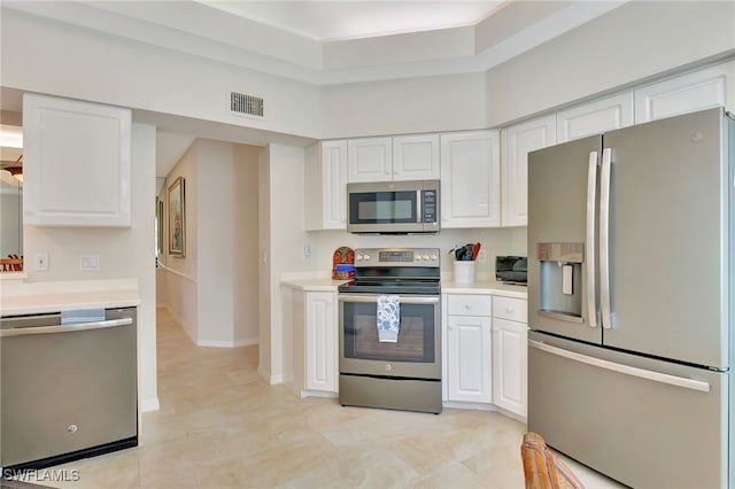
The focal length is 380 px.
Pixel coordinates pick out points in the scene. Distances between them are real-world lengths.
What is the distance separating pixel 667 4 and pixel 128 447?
385 centimetres

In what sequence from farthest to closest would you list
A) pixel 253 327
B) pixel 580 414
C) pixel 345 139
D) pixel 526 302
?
1. pixel 253 327
2. pixel 345 139
3. pixel 526 302
4. pixel 580 414

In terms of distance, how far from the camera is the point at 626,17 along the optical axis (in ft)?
6.92

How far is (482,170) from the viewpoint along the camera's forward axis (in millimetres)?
3064

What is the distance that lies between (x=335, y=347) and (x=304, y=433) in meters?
0.67

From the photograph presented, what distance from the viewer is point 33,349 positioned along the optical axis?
2.06m

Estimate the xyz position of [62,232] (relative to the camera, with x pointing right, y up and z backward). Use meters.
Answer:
(-2.02, 0.08, -2.54)

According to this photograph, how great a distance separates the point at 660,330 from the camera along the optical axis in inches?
66.8

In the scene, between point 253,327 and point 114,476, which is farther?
point 253,327

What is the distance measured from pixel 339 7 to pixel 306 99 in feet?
2.64

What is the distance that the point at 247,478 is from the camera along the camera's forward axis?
2.03 m

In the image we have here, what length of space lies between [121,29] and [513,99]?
2661 millimetres

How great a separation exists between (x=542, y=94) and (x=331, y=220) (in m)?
1.89

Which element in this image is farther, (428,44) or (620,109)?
(428,44)

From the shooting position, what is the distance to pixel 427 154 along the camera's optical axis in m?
3.19

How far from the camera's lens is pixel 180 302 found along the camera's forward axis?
577 centimetres

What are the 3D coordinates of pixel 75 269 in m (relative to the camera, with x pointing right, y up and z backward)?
(-1.97, -0.17, -2.58)

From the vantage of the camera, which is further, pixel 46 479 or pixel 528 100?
pixel 528 100

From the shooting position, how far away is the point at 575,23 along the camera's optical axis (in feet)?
7.63

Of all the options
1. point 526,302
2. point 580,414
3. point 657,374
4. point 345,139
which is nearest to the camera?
point 657,374

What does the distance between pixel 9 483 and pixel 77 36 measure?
2597 mm

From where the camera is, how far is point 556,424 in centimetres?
214

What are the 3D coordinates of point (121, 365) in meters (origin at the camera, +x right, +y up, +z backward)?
(-1.46, -0.72, -2.27)
